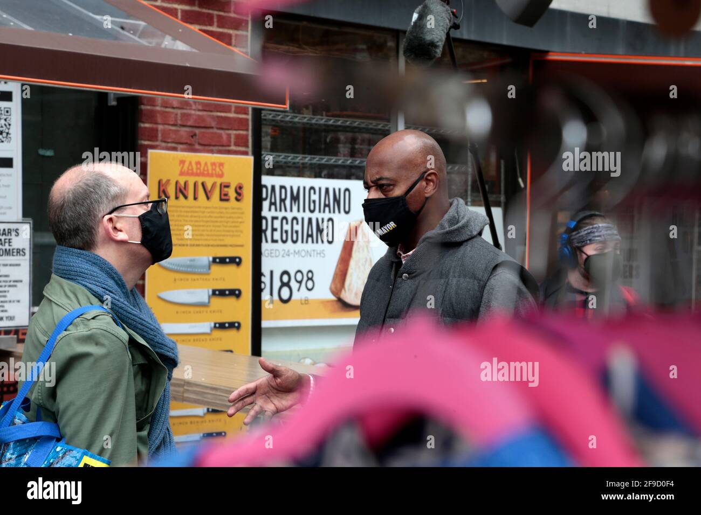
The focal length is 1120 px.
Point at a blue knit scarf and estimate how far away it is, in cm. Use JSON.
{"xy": [133, 319], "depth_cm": 240.7}
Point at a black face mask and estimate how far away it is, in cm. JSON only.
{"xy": [392, 216], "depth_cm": 250.2}
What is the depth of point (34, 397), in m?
2.268
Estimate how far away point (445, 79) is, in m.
2.274
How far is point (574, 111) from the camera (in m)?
1.861
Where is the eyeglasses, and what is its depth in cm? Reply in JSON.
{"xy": [158, 203], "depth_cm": 258.5}
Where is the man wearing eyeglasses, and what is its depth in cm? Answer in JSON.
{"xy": [94, 344], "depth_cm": 224.7}
